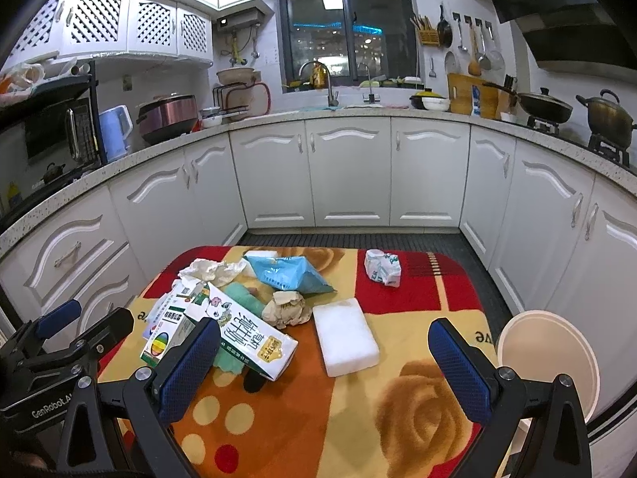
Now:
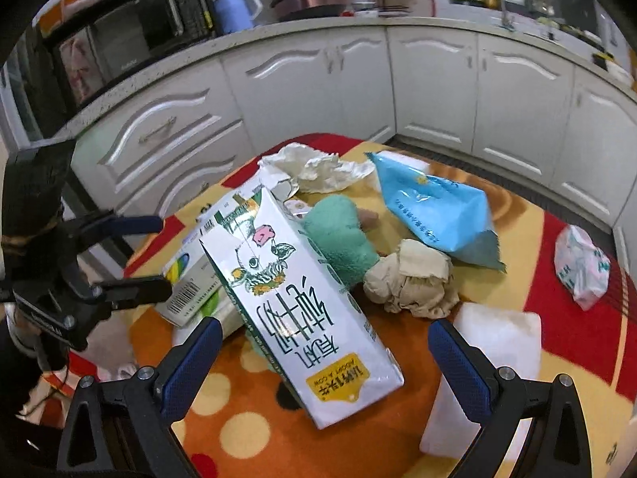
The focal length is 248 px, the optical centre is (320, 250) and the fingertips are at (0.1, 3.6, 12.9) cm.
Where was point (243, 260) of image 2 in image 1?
[210, 314]
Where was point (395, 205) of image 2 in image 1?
[264, 278]
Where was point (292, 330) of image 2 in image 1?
[242, 335]
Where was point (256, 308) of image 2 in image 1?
[223, 332]
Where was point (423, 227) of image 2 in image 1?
[281, 284]
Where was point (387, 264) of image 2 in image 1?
[270, 306]
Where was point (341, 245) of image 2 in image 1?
[246, 303]
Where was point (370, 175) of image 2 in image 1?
[245, 268]
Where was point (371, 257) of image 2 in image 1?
[261, 305]
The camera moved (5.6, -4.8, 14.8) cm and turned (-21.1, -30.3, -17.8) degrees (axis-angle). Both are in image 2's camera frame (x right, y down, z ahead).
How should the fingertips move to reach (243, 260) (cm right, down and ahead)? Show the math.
Same point in image 1: (210, 314)
Lens distortion: too large to triangulate
Depth: about 11.4 cm
Right of the camera = (x - centre x) * depth / focal length = (243 - 320) * 11.4 / 248 = -3.5 cm
Down from the camera = (y - centre y) * depth / focal length = (260 - 250) * 11.4 / 248 = 0.5 cm
From the fingertips = (right, down, depth) - fingertips = (-3.5, 0.5, 11.4) - (0.1, 3.6, 12.9) = (-3.6, -3.1, -1.5) cm
Between the fingers? no
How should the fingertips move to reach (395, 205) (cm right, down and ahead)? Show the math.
Same point in image 1: (264, 278)
Lens distortion: too large to triangulate
Depth: about 16.6 cm
Right of the camera: about 5.3 cm
Down from the camera: about -3.2 cm
From the fingertips = (right, down, depth) - fingertips = (5.3, -3.2, 16.6) - (0.1, 3.6, 12.9) = (5.2, -6.8, 3.7) cm
Between the fingers? no
